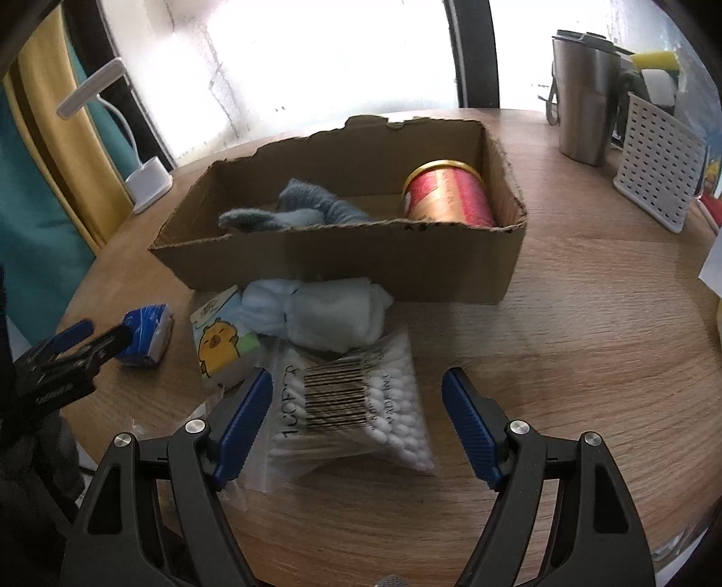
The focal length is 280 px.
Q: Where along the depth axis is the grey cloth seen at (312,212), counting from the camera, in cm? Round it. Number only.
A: 17
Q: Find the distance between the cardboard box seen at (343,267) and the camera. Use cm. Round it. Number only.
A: 15
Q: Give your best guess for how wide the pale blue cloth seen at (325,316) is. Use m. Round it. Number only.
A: 0.04
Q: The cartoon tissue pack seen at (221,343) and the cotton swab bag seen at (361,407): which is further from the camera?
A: cartoon tissue pack
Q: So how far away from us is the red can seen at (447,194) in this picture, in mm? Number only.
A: 137
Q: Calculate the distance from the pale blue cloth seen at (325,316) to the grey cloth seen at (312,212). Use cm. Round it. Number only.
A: 8
